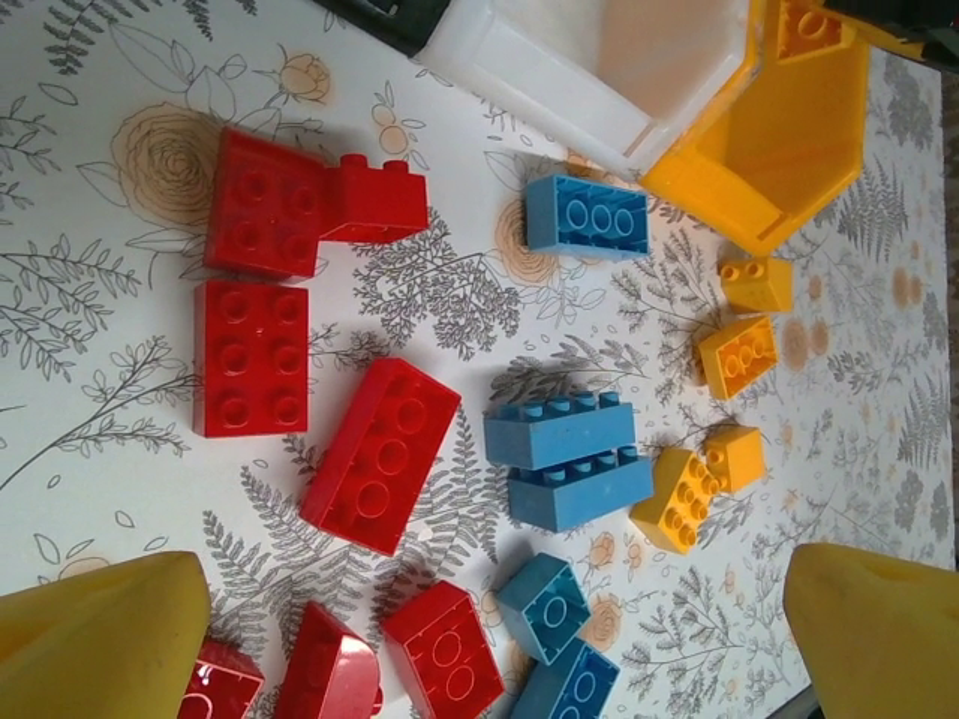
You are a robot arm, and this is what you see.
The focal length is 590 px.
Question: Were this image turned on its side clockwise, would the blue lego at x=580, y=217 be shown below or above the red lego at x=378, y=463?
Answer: Below

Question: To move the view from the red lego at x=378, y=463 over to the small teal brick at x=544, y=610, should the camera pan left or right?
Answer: Right

